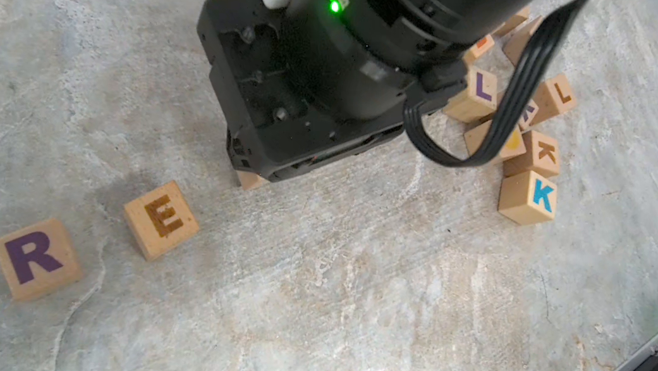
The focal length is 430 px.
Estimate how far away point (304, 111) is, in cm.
16.5
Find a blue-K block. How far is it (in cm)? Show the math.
Pixel: (527, 199)
Endpoints: (527, 169), (527, 225)
Apparent size = 225 − 169 = 56 px
Physical size ≈ 4.3 cm
Distance = focal length × physical size / apparent size = 430 × 4.3 / 56 = 33.0 cm
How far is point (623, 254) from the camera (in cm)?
40.6
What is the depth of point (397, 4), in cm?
11.9
